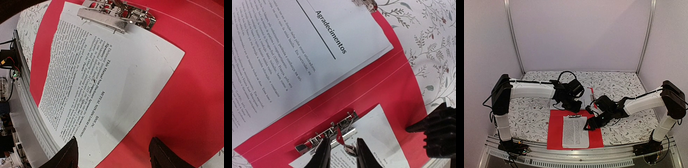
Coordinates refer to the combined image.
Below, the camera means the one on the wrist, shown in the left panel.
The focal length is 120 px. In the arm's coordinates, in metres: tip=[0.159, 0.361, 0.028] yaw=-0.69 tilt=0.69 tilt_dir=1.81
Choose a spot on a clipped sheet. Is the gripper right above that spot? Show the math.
Clipped sheet: at (115, 87)
Where the gripper would land: (124, 136)
Error right in the picture ≈ -0.008 m
Error up in the picture ≈ 0.048 m
Picture right, in the arm's axes = (cos(yaw), sin(yaw)) = (cos(-0.69), sin(-0.69)) = (0.771, -0.637)
Picture up, in the arm's axes = (-sin(yaw), cos(yaw)) = (0.637, 0.771)
Move = error right · picture right + error up · picture up = -0.008 · (0.771, -0.637) + 0.048 · (0.637, 0.771) = (0.024, 0.042) m
Target = tip + move = (0.159, 0.361) + (0.024, 0.042) = (0.183, 0.403) m
Length of the move = √(0.024² + 0.042²) = 0.048 m
Lined up (within 0.02 m)? 0.048 ≥ 0.02, so no
